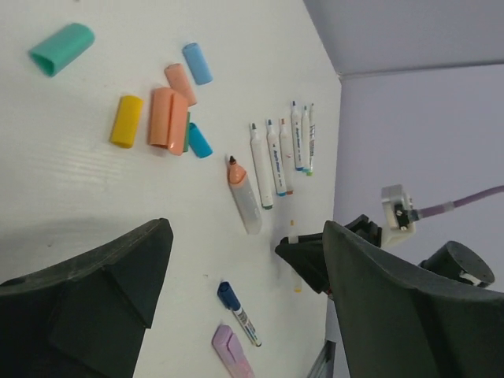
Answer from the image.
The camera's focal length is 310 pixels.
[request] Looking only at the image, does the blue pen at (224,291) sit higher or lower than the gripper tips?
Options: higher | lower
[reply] lower
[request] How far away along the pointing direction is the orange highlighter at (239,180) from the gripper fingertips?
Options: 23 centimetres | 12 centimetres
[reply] 12 centimetres
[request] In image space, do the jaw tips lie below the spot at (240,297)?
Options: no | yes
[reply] no
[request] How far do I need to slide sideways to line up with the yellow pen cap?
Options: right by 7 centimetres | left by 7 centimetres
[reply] left by 7 centimetres
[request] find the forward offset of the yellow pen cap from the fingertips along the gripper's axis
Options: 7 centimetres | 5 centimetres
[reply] 7 centimetres
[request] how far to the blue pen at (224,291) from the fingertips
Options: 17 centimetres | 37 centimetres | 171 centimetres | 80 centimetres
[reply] 17 centimetres
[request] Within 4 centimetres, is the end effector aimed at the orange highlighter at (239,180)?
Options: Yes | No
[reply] No
